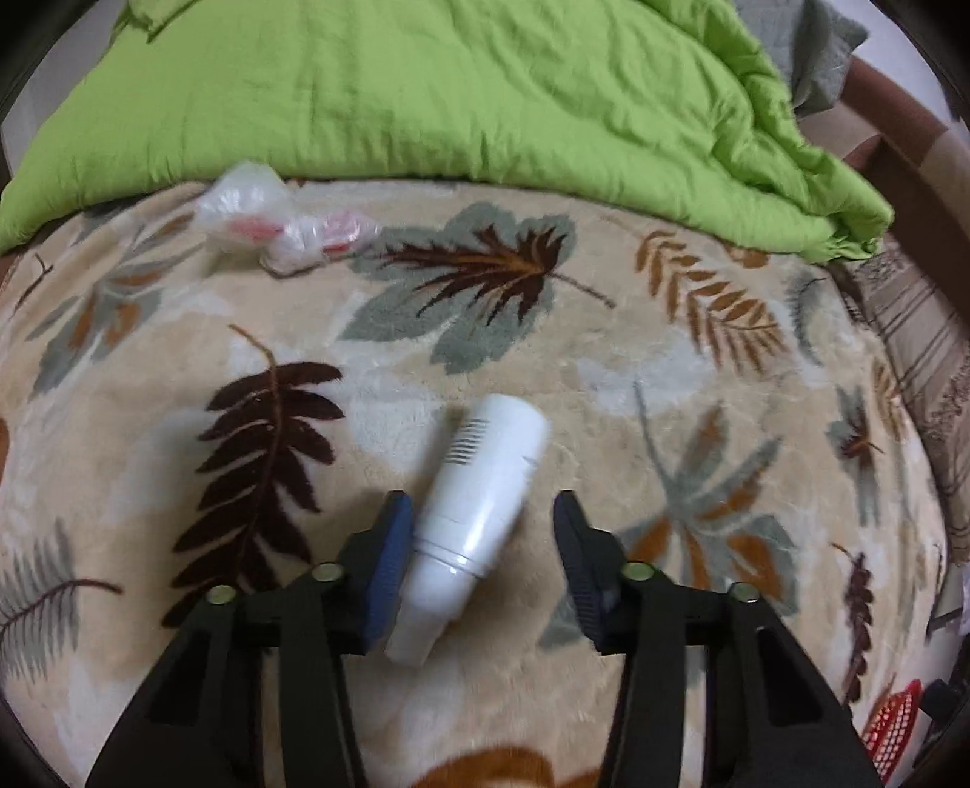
**how wide would u say the white plastic bottle is
Measure in m.**
~0.027 m

**Is it the rumpled green quilt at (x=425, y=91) or the white plastic bottle that's farther from the camera?**
The rumpled green quilt

